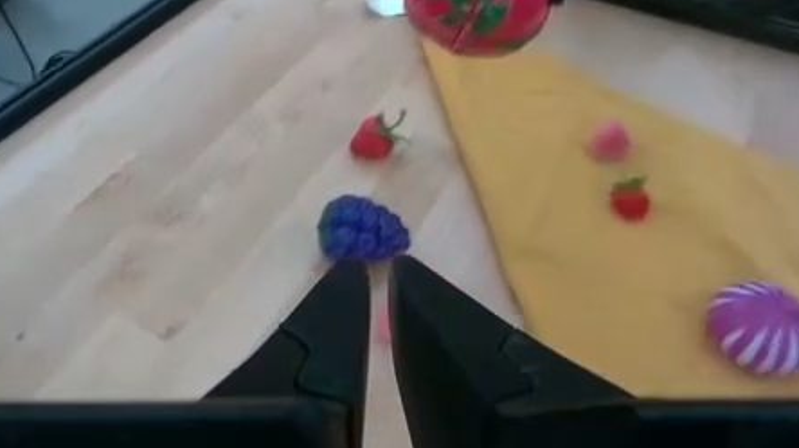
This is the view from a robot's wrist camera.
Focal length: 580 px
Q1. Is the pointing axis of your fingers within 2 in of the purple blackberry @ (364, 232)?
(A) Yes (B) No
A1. (B)

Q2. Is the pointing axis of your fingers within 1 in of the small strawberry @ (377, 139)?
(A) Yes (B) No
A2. (B)

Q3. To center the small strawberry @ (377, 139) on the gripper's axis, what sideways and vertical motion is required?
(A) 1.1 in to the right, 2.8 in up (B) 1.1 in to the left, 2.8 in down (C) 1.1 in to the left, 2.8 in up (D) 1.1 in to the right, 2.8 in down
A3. (D)

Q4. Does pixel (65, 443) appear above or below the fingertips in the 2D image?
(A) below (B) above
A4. (A)

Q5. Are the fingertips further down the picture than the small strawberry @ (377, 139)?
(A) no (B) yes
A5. (B)

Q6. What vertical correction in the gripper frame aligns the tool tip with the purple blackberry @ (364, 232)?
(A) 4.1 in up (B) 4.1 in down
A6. (B)

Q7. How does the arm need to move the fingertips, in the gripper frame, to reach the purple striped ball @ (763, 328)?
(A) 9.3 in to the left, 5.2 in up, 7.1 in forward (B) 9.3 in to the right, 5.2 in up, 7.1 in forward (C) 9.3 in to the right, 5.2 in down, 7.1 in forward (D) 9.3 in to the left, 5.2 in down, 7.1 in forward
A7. (C)

